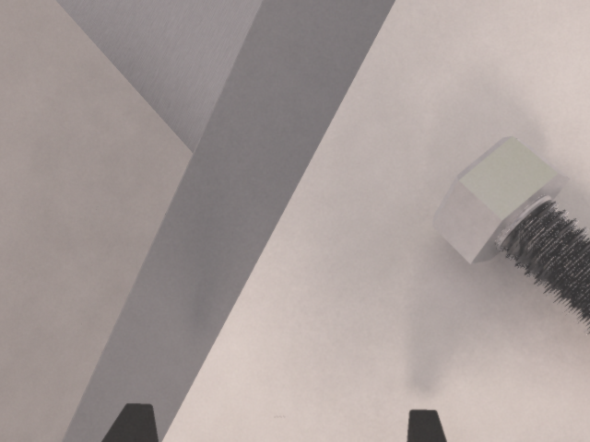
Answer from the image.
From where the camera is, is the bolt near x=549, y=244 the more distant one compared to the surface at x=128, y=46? no
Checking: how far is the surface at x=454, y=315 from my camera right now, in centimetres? about 14.1 centimetres
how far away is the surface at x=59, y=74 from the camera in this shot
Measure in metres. about 0.440 metres
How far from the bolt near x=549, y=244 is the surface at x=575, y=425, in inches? about 1.9 inches
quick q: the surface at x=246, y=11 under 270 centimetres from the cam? yes
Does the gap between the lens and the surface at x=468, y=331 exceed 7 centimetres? yes
